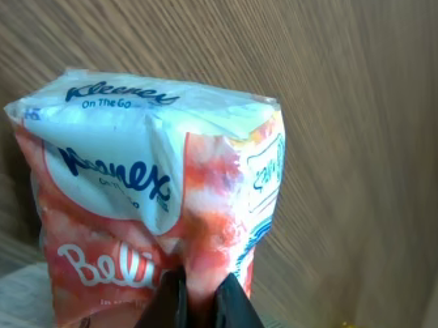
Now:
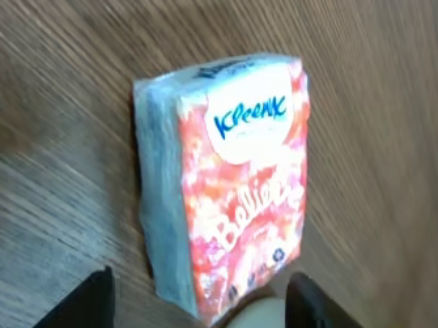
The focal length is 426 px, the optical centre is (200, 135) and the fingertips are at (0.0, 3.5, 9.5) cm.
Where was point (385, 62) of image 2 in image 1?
[314, 70]
